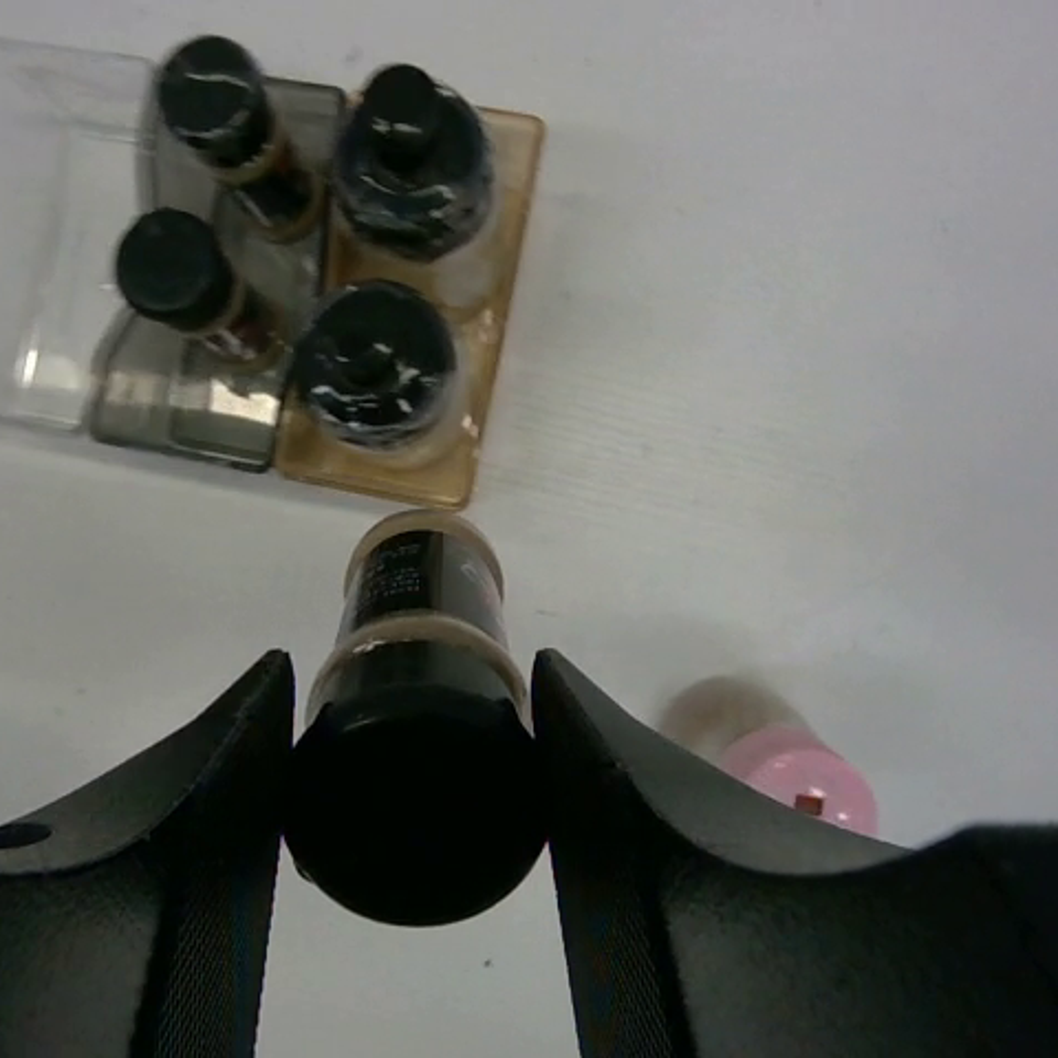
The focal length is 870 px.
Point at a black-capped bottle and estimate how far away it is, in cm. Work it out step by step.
Position in the image: (175, 276)
Opposite edges: (161, 321), (231, 267)
Apparent size = sqrt((231 - 161)**2 + (321 - 267)**2) = 88 px
True size ~ 3.2 cm
Depth = focal length * true size / apparent size = 870 * 3.2 / 88 = 31.6 cm
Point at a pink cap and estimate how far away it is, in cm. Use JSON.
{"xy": [783, 761], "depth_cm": 29.2}
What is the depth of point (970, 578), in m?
0.387
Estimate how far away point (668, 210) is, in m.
0.399
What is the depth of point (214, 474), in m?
0.419
